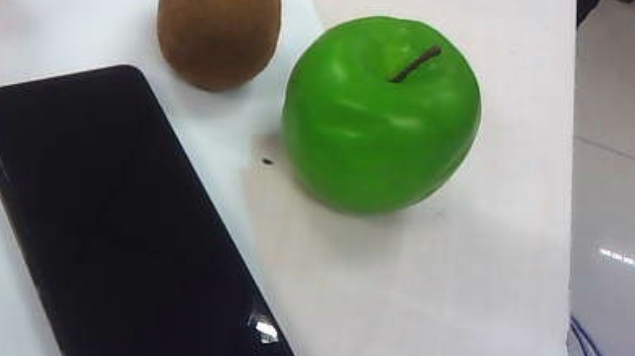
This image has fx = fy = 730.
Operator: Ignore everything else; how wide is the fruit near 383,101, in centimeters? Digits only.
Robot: 7.7
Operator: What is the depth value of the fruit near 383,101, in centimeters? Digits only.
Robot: 28.3
